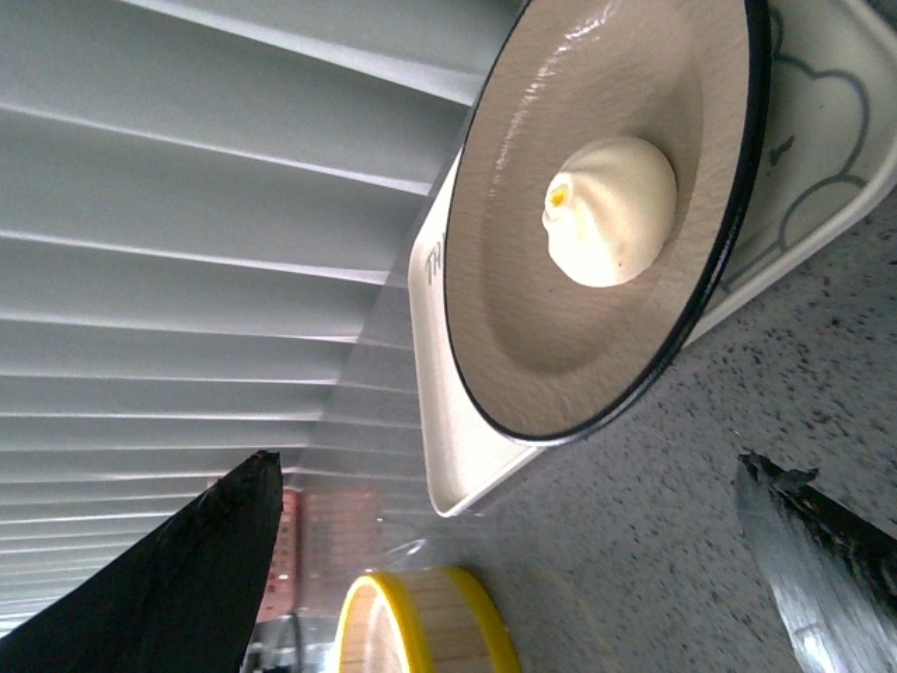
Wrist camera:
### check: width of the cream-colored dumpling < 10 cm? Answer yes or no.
Yes

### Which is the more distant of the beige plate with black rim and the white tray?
the beige plate with black rim

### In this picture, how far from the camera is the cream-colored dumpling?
That's 20.0 cm.

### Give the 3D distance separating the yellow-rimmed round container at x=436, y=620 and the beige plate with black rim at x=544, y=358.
18.0 cm or so.

